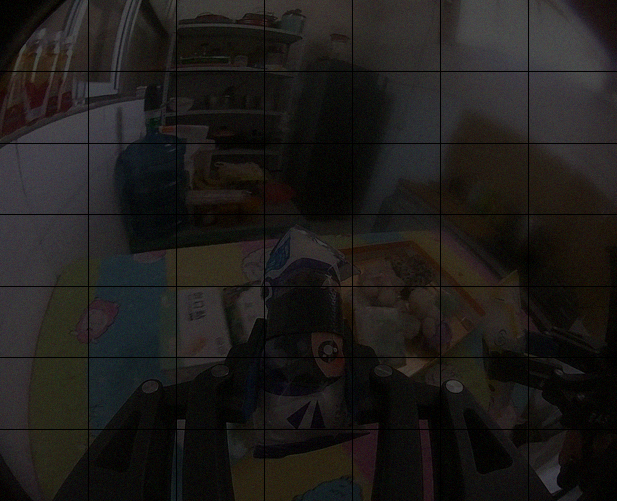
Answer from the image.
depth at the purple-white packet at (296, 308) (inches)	3.8
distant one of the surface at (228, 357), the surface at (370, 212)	surface at (370, 212)
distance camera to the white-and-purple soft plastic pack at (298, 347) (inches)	3.4
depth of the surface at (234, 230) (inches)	37.7
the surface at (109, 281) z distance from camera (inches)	11.1
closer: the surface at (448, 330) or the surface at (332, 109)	surface at (448, 330)
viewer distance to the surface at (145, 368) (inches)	8.1
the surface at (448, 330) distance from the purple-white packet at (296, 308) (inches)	11.4
